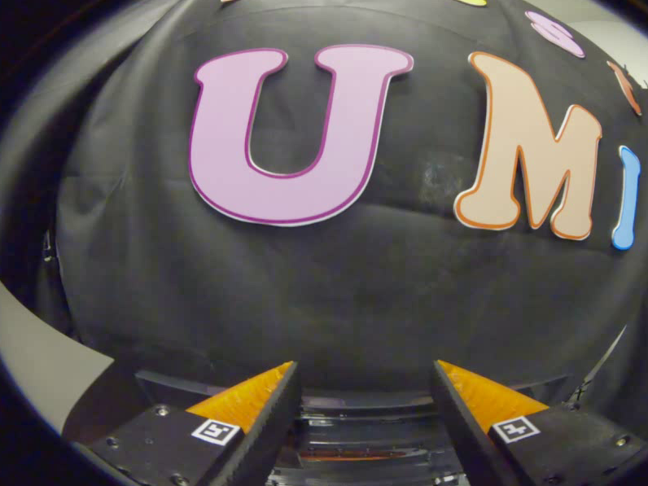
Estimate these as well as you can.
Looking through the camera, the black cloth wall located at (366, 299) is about 14.1 inches away.
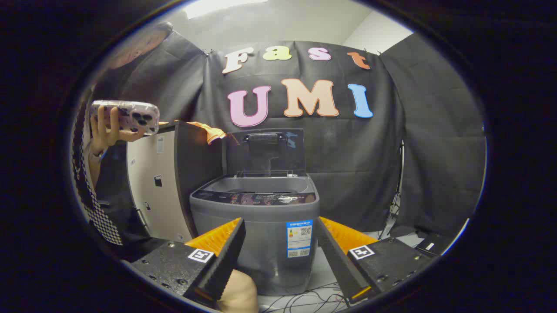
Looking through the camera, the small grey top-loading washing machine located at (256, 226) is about 12.4 inches away.
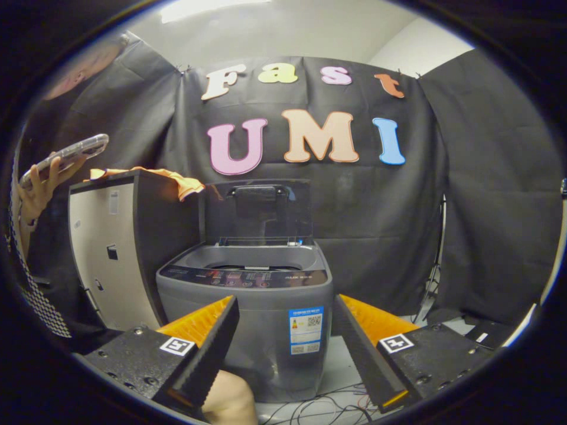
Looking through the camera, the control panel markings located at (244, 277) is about 13.6 inches away.
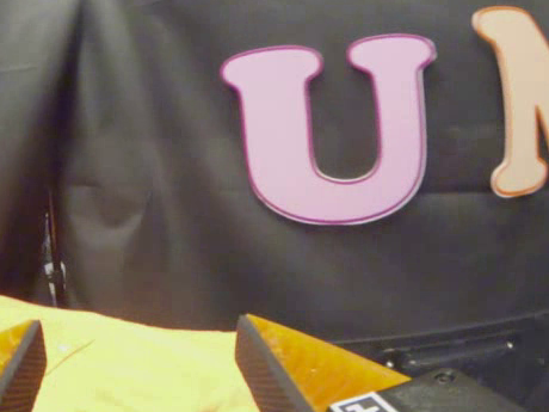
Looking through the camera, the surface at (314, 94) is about 21.1 inches away.
